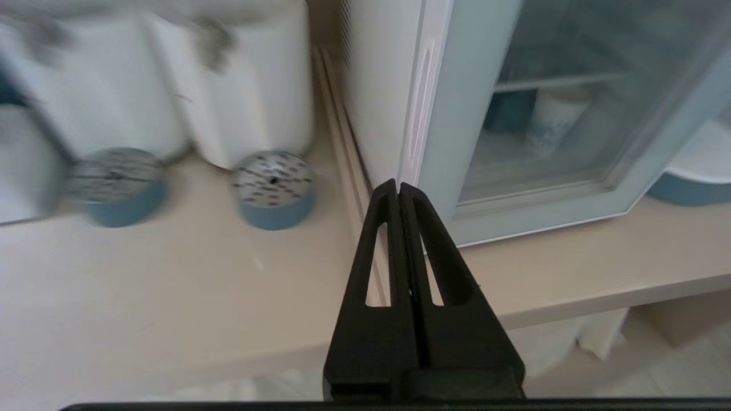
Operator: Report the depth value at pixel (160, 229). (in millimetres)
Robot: approx. 535 millimetres
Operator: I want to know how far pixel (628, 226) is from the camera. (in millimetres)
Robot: approx. 585 millimetres
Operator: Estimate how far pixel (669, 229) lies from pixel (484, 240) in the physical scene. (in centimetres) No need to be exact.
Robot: approx. 32 centimetres
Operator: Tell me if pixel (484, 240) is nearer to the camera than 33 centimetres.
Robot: no
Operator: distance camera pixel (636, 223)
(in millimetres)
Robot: approx. 590 millimetres
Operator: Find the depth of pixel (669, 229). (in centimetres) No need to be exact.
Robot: approx. 59 centimetres
